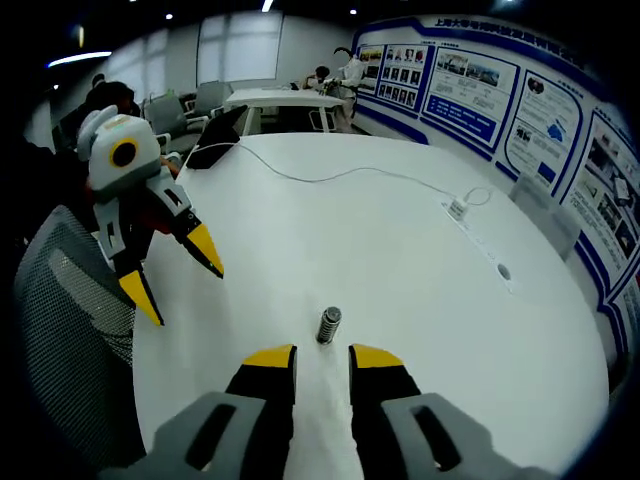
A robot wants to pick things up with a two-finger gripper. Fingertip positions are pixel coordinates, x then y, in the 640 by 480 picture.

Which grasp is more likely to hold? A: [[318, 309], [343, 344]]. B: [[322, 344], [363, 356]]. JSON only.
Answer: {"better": "A", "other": "slips"}

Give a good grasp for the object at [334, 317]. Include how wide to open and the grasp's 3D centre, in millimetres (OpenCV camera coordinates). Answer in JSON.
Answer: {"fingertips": [[308, 320], [346, 334]], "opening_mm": 37, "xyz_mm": [3, 71, 179]}

